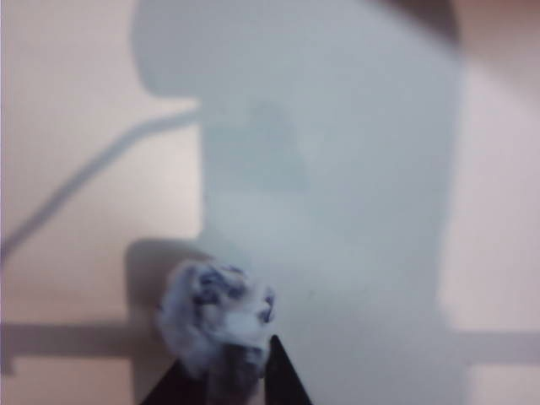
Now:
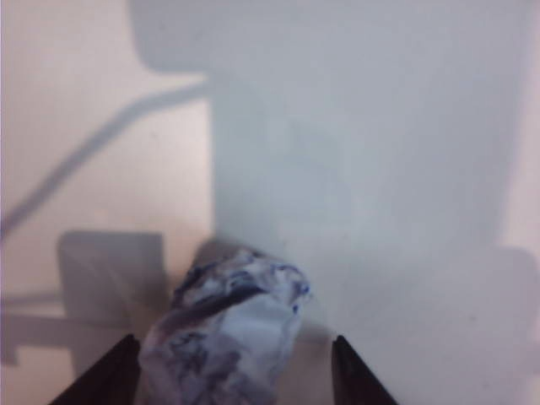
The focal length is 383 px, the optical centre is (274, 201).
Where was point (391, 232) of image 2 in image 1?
[400, 286]
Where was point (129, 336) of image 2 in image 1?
on the gripper
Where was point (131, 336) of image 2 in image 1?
on the gripper
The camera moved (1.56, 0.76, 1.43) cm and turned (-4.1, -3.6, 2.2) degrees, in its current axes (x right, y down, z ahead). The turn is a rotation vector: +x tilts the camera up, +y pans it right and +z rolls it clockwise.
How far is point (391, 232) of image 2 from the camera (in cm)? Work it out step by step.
Match in image 1: (400, 286)
Lens distortion: small
With the camera's turn undone = (400, 286) rotated by (4.1, 3.6, -2.2) degrees = (428, 254)
Shift in x = 428 - 391 = 37 px
Pixels from centre = 428 - 274 = 154 px
Depth = (focal length * move right - pixels from centre * move ahead) / shift = (383 * 1.56 - 154 * 1.43) / 37 = (597.48 - 220.22) / 37 = 377.26 / 37 = 10.2 cm
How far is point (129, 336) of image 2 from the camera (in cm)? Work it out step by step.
Match in image 1: it moves with the camera, so can't triangulate
Depth by eye ≈ 9.3 cm
